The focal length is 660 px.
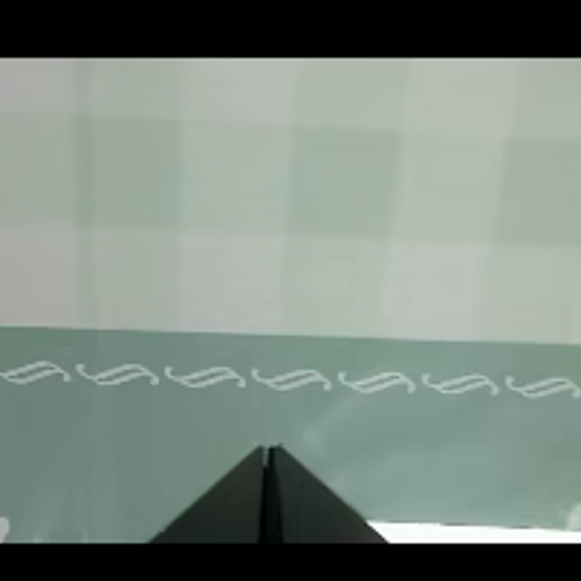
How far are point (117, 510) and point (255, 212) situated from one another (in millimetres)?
154

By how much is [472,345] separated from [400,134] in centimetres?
9.9

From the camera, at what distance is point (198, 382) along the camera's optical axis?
0.29m

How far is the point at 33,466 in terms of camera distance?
29.5 cm

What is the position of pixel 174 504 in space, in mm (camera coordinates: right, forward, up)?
(-54, 304, -101)

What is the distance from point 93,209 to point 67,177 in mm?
16

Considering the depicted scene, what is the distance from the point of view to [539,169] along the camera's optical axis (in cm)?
27.5

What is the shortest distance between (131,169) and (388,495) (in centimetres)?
19.0

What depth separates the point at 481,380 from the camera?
0.992ft

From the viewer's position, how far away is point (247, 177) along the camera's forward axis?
0.876 ft

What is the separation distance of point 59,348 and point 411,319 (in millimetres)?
153

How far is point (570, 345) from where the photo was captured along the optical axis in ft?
0.99

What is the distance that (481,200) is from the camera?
27.6 cm

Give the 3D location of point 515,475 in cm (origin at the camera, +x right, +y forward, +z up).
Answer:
(10.8, 31.6, -8.8)

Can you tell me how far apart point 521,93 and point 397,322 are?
10.1 cm

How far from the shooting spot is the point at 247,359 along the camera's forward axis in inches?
11.41

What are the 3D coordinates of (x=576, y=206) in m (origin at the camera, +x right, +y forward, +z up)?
(0.117, 0.281, 0.034)

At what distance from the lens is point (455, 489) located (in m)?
0.32
